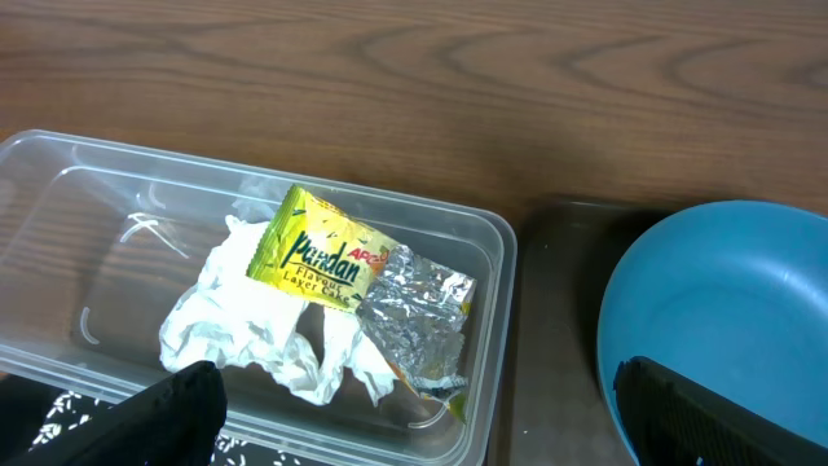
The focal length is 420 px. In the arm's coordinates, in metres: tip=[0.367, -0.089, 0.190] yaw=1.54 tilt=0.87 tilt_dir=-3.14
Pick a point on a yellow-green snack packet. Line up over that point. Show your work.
Yellow-green snack packet: pixel (320, 258)
Where the gripper would land: (425, 406)
Offset right in the picture ~ -0.059 m
Offset up in the picture ~ 0.076 m
Picture right, in the arm's axes = (cos(yaw), sin(yaw)) = (cos(1.54), sin(1.54)) = (0.031, 1.000)
Picture up, in the arm's axes = (-sin(yaw), cos(yaw)) = (-1.000, 0.031)
Move = offset right * picture right + offset up * picture up = -0.059 * (0.031, 1.000) + 0.076 * (-1.000, 0.031) = (-0.078, -0.057) m
New position = tip + move = (0.367, -0.089) + (-0.078, -0.057) = (0.289, -0.146) m
Distance to move = sqrt((-0.078)**2 + (-0.057)**2) = 0.097 m
Lined up before moving (within 0.02 m)? 0.097 >= 0.02, so no
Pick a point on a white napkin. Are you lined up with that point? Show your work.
White napkin: pixel (228, 328)
Where the gripper would land: (425, 406)
Offset right in the picture ~ -0.120 m
Offset up in the picture ~ 0.042 m
Picture right, in the arm's axes = (cos(yaw), sin(yaw)) = (cos(1.54), sin(1.54)) = (0.031, 1.000)
Picture up, in the arm's axes = (-sin(yaw), cos(yaw)) = (-1.000, 0.031)
Move = offset right * picture right + offset up * picture up = -0.120 * (0.031, 1.000) + 0.042 * (-1.000, 0.031) = (-0.046, -0.119) m
New position = tip + move = (0.367, -0.089) + (-0.046, -0.119) = (0.321, -0.208) m
Distance to move = sqrt((-0.046)**2 + (-0.119)**2) = 0.128 m
Lined up (within 0.02 m)? 0.128 >= 0.02, so no
